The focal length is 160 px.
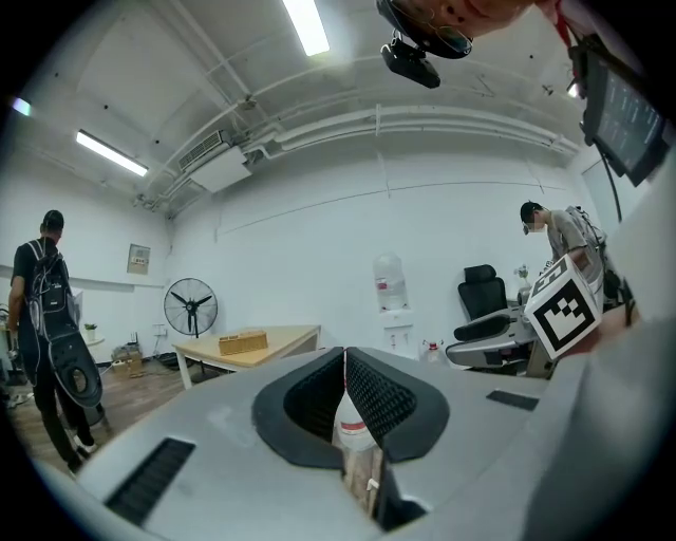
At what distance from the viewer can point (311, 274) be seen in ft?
5.466

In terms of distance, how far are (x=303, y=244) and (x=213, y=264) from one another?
151.1cm

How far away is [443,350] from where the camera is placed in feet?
3.771

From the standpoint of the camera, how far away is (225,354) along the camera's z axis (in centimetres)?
73.7

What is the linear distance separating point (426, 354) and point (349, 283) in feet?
3.160

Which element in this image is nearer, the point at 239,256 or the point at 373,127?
the point at 373,127

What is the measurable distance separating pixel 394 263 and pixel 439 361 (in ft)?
3.046

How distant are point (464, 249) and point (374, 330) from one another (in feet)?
4.021

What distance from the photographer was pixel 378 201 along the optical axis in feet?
5.392

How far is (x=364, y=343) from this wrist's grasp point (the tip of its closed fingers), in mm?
1520

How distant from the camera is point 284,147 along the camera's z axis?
147.0cm

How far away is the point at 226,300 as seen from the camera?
185.2cm

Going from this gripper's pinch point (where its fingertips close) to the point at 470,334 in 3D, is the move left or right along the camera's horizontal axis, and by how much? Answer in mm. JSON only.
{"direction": "right", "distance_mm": 203}

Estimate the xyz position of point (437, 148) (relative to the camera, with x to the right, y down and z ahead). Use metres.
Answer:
(1.251, -1.616, 1.614)

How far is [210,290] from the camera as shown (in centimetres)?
176.2

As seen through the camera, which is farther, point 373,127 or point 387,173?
point 387,173

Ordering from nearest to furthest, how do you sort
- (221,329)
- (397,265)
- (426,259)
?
1. (397,265)
2. (426,259)
3. (221,329)

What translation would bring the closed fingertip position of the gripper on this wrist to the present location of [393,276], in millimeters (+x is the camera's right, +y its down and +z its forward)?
(412, -6, 1181)

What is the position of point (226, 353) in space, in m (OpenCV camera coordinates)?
(-0.672, 0.479, 0.740)

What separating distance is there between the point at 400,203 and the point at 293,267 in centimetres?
137.3

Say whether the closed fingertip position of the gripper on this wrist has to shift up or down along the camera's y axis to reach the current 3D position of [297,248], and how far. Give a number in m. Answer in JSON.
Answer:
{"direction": "up", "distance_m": 0.299}

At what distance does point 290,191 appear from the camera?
74.50 inches

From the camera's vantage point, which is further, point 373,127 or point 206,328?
point 206,328

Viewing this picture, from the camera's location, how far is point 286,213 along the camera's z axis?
1.847m

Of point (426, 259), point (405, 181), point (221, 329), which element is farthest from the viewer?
point (221, 329)

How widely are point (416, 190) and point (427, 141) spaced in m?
0.926

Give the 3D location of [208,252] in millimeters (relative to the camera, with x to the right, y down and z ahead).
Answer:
(-2097, -292, 2052)
